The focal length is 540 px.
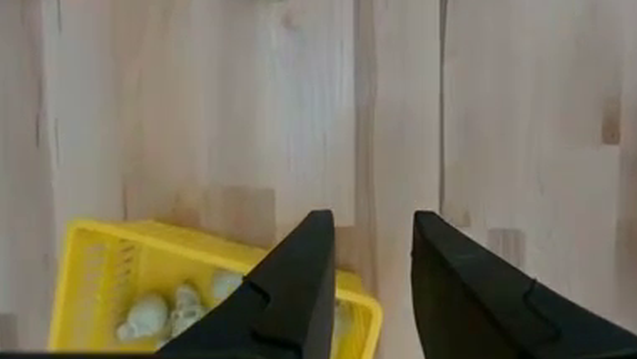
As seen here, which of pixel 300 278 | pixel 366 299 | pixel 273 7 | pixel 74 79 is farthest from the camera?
pixel 74 79

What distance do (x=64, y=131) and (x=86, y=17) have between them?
2.59 inches

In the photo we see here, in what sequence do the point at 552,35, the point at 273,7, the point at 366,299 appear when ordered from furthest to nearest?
the point at 273,7 → the point at 552,35 → the point at 366,299

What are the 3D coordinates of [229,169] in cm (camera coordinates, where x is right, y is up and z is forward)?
(-4.8, 0.6, 29.9)

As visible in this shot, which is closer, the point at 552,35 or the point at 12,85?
the point at 552,35

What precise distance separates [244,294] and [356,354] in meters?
0.193

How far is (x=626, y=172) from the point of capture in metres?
0.263

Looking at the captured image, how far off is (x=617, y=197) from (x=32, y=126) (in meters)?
0.319

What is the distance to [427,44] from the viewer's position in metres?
0.270

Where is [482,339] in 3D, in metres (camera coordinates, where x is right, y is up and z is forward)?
(0.021, -0.021, 0.071)

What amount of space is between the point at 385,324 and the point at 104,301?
0.493 ft

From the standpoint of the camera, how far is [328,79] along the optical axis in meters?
0.282

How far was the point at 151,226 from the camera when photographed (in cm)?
28.9

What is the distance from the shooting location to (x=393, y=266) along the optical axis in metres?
0.291

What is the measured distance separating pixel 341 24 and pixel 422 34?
41mm

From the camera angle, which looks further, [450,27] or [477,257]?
[450,27]

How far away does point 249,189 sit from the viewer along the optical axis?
0.298 m

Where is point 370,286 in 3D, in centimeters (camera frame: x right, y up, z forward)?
(2.8, -5.7, 29.5)

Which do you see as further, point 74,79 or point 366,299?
point 74,79

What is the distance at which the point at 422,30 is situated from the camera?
0.269m

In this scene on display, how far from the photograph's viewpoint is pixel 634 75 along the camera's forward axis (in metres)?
0.255

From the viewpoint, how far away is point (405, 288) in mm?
292

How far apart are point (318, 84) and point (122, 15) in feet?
0.378
